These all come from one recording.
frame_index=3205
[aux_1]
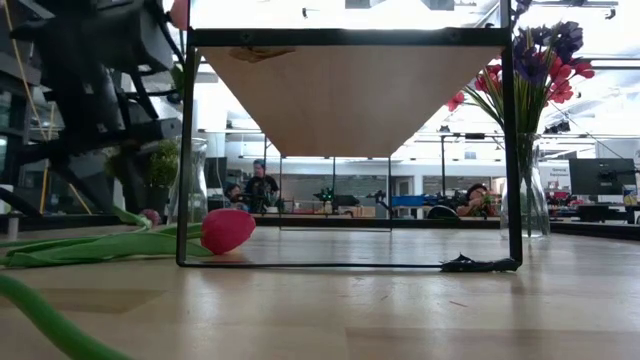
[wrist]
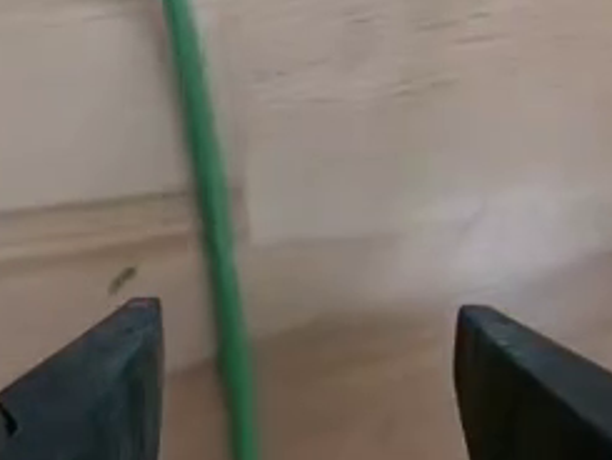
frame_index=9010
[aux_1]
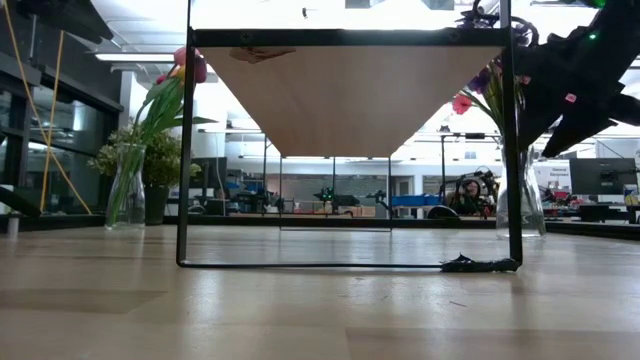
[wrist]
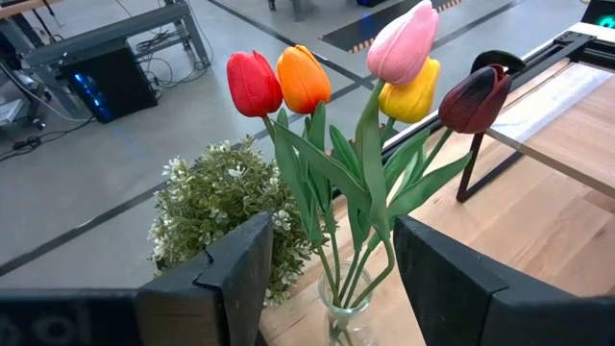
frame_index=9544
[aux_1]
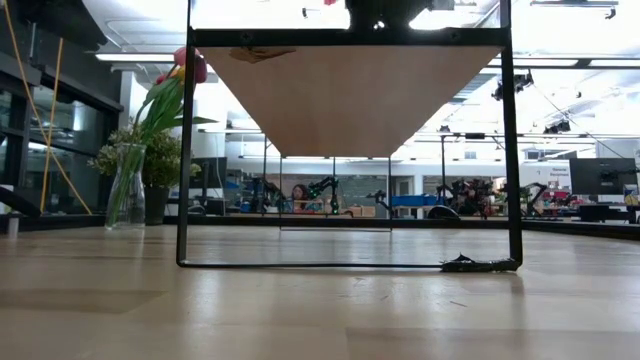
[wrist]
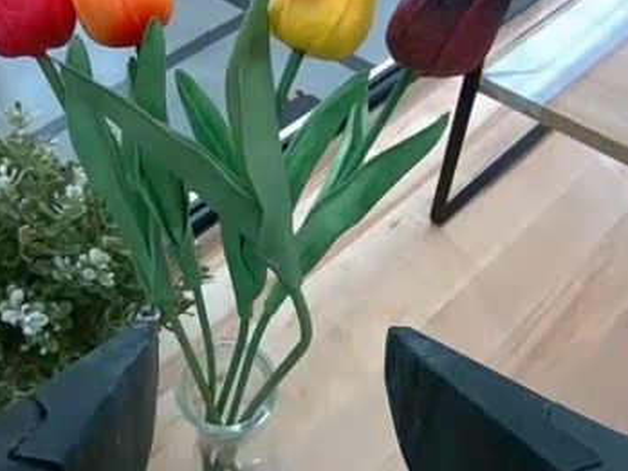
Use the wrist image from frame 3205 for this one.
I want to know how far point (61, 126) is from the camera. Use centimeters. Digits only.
13.3
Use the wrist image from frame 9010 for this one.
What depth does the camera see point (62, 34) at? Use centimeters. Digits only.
279.2
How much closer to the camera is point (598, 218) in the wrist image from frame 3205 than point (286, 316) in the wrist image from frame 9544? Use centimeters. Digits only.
29.0
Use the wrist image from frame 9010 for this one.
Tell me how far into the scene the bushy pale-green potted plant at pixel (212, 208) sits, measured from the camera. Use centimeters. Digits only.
25.7
